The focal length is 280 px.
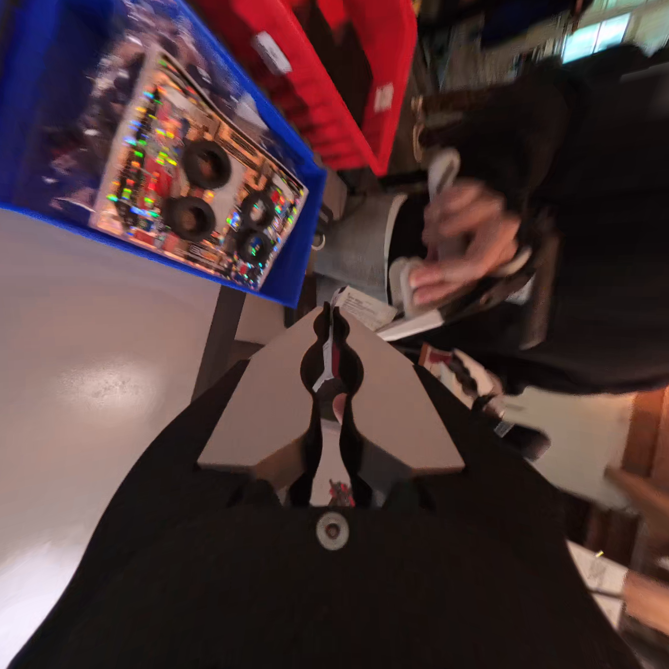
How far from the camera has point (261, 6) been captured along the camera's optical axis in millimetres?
276

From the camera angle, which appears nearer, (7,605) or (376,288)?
(7,605)

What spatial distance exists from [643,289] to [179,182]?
23.63 inches

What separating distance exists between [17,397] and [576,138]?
699 mm

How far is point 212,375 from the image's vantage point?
434 mm

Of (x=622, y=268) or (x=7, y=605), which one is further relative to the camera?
(x=622, y=268)

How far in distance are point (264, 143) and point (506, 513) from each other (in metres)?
0.42

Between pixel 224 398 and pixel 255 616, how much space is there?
0.05 metres

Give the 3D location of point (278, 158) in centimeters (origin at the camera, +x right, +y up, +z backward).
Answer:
(-7.4, 23.2, -37.0)

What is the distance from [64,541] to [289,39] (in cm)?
60.3

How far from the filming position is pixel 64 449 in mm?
300

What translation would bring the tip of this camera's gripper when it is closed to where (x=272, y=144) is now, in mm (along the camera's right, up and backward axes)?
(-79, 227, -204)

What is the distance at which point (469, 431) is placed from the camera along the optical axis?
72 millimetres

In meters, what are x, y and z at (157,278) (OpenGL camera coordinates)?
(-0.218, 0.069, -0.346)

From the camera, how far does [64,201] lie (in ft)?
0.73

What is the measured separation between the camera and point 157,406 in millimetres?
373

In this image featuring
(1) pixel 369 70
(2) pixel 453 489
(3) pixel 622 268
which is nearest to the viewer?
(2) pixel 453 489

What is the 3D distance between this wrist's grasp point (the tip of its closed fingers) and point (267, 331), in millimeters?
382

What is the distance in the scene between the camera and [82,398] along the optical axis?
1.002 feet

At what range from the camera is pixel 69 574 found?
1.061 feet

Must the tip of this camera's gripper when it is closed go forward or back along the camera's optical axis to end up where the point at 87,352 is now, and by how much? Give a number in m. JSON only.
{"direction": "forward", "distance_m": 0.149}

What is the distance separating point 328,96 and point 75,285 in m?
0.36

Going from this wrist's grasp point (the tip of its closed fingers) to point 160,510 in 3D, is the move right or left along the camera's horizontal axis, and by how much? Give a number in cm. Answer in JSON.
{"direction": "left", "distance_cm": 3.5}

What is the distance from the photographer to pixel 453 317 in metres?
0.24

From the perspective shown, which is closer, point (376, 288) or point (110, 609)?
point (110, 609)

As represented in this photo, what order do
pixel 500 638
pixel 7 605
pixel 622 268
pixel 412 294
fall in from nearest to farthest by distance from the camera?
pixel 500 638, pixel 412 294, pixel 7 605, pixel 622 268

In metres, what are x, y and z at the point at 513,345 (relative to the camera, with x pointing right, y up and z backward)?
(0.330, -0.020, -0.517)
